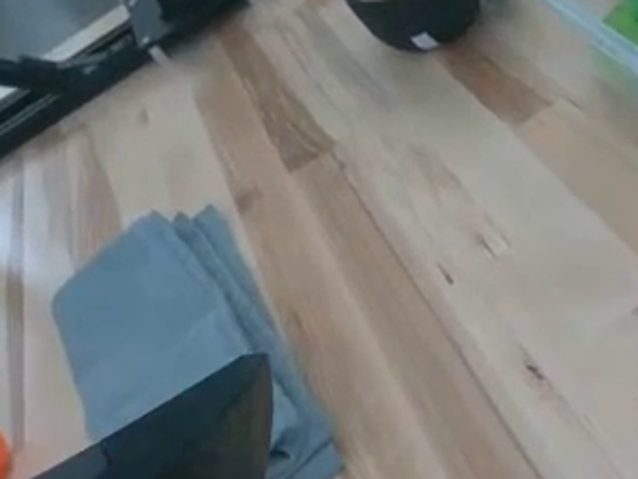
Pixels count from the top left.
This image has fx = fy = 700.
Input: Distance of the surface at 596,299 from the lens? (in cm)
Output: It's 31.7 cm away.
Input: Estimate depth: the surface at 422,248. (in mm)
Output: Depth: 390 mm.
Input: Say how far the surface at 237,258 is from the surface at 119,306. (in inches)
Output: Close to 3.1 in.
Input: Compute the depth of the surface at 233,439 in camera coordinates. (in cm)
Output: Estimated at 8.7 cm.
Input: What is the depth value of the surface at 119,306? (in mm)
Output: Somewhere near 453 mm.
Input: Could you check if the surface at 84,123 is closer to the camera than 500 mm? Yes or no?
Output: No
